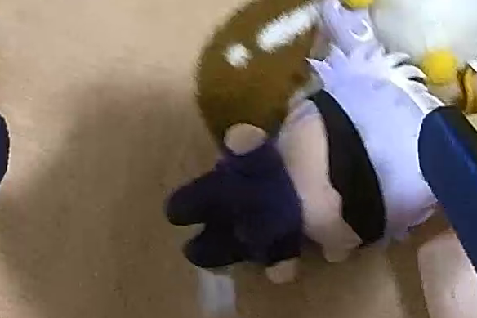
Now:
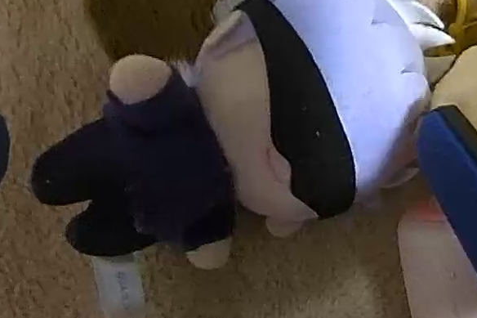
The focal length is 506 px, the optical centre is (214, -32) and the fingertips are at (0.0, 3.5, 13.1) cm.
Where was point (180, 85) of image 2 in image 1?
[270, 145]
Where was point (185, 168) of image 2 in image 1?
[272, 200]
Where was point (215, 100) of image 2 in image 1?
[291, 158]
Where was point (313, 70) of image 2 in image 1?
[356, 137]
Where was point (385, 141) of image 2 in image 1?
[408, 189]
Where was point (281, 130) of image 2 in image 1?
[335, 175]
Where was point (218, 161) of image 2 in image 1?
[293, 199]
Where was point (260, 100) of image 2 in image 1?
[321, 156]
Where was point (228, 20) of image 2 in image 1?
[300, 107]
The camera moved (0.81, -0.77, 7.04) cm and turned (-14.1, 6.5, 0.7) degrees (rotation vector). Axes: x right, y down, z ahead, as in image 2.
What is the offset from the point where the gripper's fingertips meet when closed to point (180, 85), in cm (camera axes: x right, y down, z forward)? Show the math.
Same point in image 1: (270, 145)
Lens distortion: too large to triangulate
Depth by eye ≈ 11.3 cm
Right of the camera = (x - centre x) × depth / focal length = (180 - 214) × 11.3 / 506 = -0.8 cm
Down from the camera = (y - centre y) × depth / focal length = (85 - (-32)) × 11.3 / 506 = 2.6 cm
Offset = (right, down, depth) - fingertips = (-0.8, 2.6, 11.3) - (0.0, 3.5, 13.1) = (-0.8, -0.9, -1.8) cm
Would the fingertips close on that exact spot? maybe
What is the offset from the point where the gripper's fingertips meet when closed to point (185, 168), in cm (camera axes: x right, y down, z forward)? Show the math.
Same point in image 1: (272, 200)
Lens distortion: too large to triangulate
Depth by eye ≈ 11.1 cm
Right of the camera ≈ -0.7 cm
Down from the camera ≈ 4.7 cm
Offset = (right, down, depth) - fingertips = (-0.7, 4.7, 11.1) - (0.0, 3.5, 13.1) = (-0.7, 1.2, -2.0) cm
Would the fingertips close on that exact spot? yes
